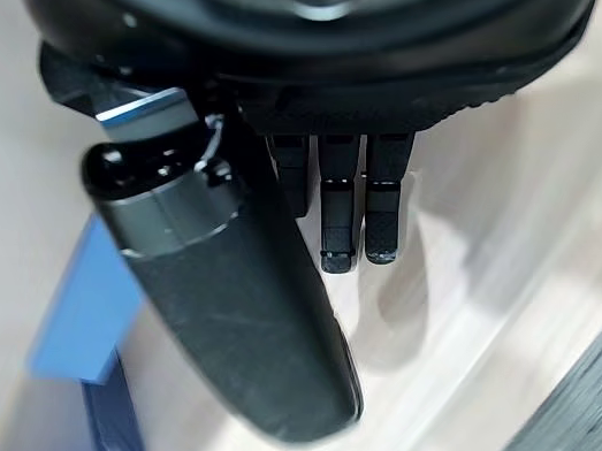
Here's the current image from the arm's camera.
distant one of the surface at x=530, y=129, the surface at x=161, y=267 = the surface at x=530, y=129
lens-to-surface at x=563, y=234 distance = 3.5 inches
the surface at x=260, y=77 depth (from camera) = 2.0 inches
